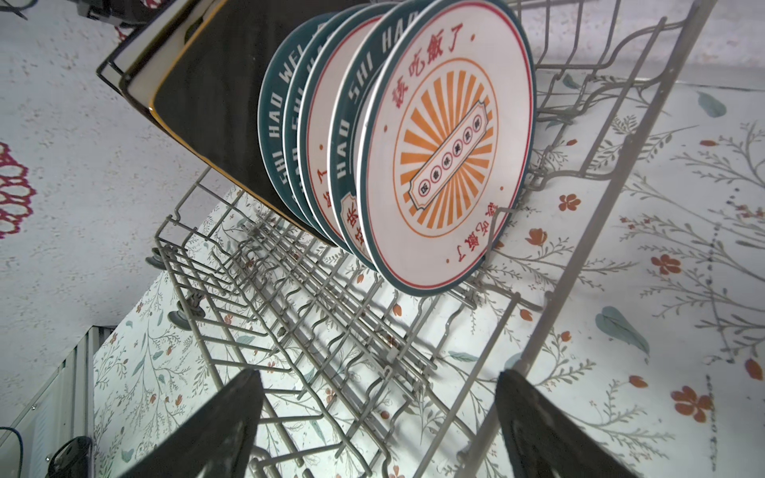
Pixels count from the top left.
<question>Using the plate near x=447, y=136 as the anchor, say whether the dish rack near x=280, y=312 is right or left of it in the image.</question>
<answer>left</answer>
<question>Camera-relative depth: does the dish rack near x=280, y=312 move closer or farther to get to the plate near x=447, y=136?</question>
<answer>closer</answer>
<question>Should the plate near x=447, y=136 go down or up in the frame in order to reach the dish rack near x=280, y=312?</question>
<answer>down</answer>
